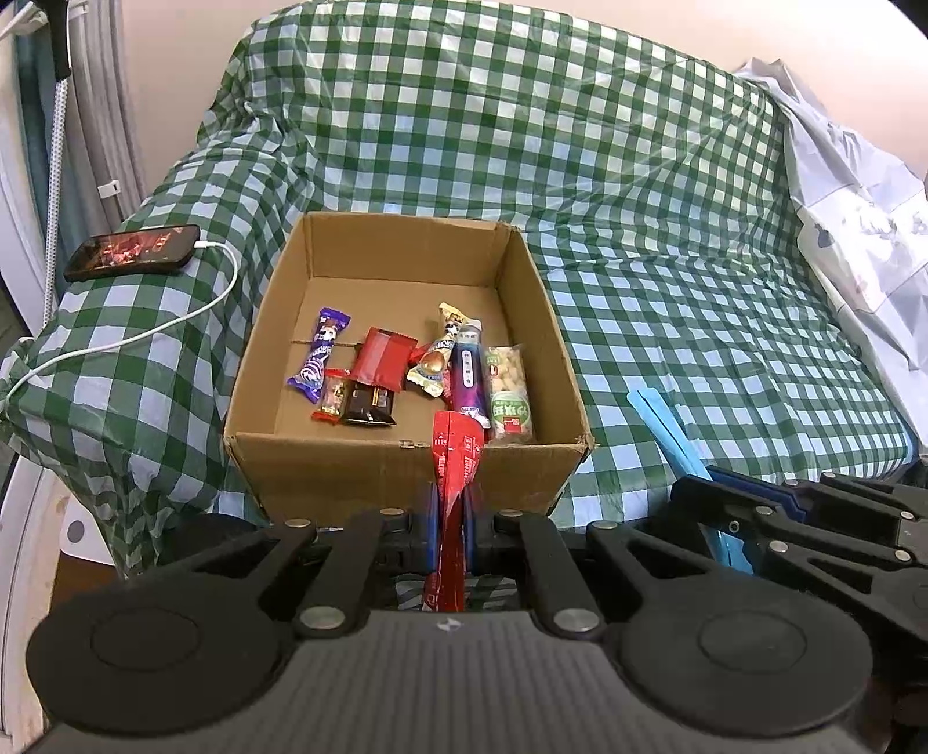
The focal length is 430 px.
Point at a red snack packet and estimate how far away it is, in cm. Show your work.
Location: (381, 365)
Edges: (359, 352), (407, 367)
Apparent size = √((407 − 359)² + (367 − 352)²) = 50 px
Real size ≈ 5.2 cm
Distance from the camera = focal length × real size ÷ apparent size = 430 × 5.2 ÷ 50 = 44.7 cm
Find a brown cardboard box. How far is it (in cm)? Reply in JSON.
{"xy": [388, 271], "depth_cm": 55.3}
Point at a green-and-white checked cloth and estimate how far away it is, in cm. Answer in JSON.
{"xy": [636, 166], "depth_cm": 72.1}
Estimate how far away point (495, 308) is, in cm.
55.1
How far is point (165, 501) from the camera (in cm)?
30.1
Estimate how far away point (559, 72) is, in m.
0.619
